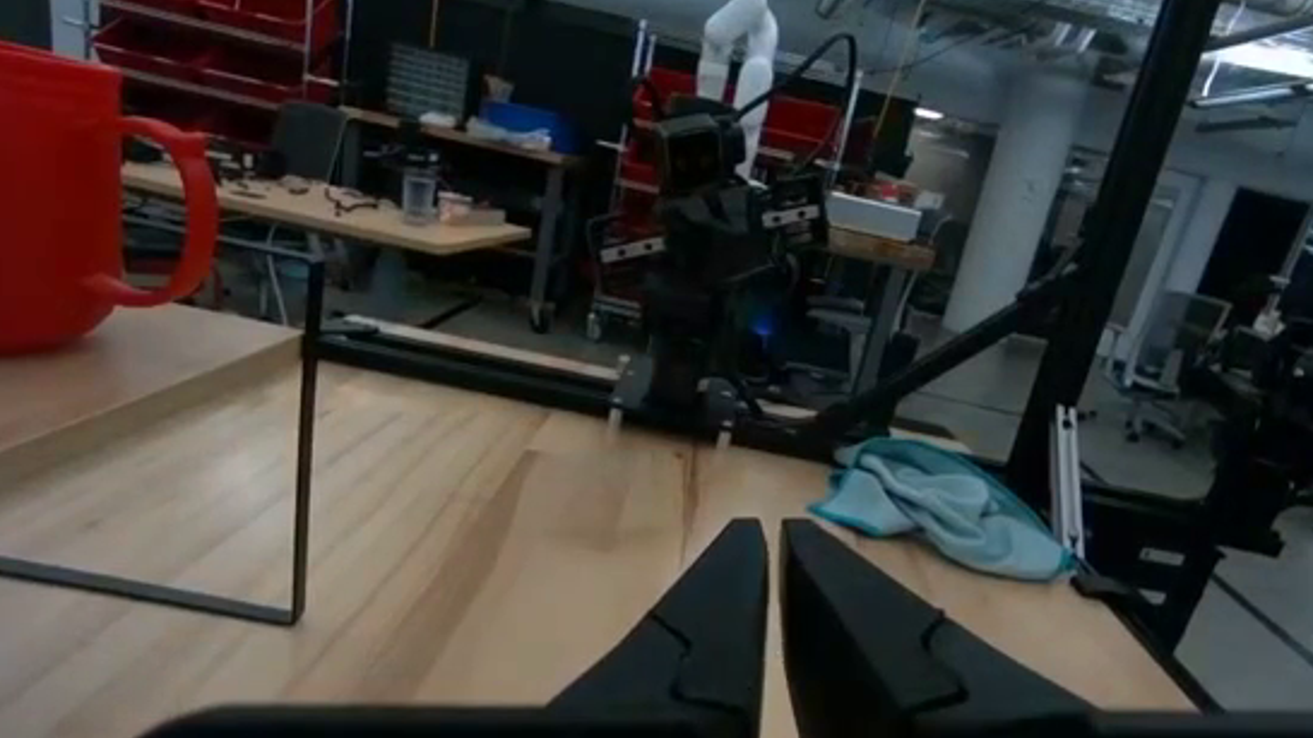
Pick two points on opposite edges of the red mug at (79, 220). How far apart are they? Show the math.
Actual size ≈ 8.4 cm
Edges: (79, 63), (79, 335)
Apparent size = 335 − 63 = 272 px
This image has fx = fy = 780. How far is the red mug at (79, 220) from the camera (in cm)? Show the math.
Distance from the camera = focal length × actual size ÷ apparent size = 780 × 8.4 ÷ 272 = 24.1 cm
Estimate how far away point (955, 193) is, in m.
4.74
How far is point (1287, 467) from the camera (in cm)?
75.6
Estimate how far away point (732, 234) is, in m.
0.56
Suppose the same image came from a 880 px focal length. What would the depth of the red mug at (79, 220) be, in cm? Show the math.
Distance from the camera = focal length × actual size ÷ apparent size = 880 × 8.4 ÷ 272 = 27.2 cm
